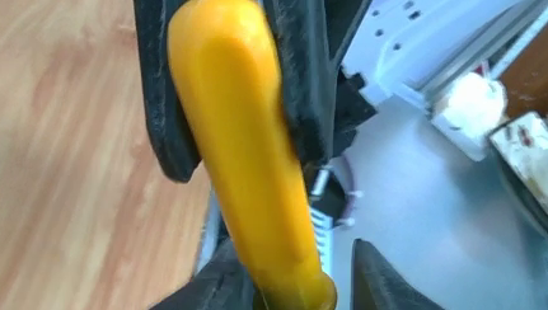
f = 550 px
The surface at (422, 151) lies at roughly 0.744 metres from the camera.
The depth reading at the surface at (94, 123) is 0.475 metres.
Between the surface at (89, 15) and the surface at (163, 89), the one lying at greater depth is the surface at (89, 15).
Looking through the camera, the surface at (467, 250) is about 0.666 metres away.
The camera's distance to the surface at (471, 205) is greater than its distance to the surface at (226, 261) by 0.611 metres.
